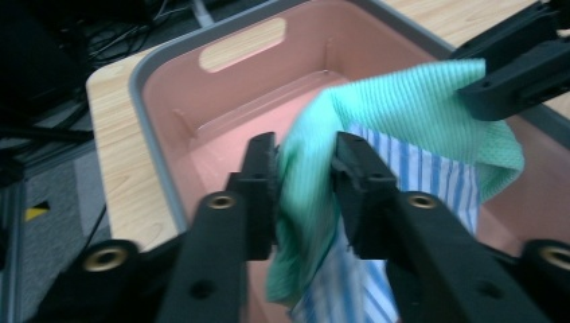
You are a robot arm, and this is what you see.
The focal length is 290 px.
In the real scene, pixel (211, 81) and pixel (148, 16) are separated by 145.1 cm, point to point.
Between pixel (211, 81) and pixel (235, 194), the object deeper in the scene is pixel (211, 81).
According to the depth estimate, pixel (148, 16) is 141.3 cm from the camera.
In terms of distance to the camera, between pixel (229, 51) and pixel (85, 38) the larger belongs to pixel (85, 38).
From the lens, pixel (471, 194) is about 13.8 cm away.
